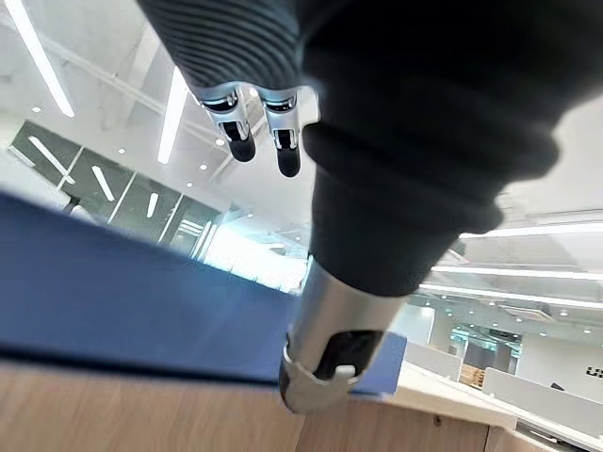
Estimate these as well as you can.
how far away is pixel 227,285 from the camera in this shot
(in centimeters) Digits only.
8.9
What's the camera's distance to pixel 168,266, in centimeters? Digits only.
8.1
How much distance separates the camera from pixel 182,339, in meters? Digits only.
0.092
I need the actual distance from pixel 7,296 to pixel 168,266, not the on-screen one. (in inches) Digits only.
1.3
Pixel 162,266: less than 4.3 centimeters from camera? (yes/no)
No.
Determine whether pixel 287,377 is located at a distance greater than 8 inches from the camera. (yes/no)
No.
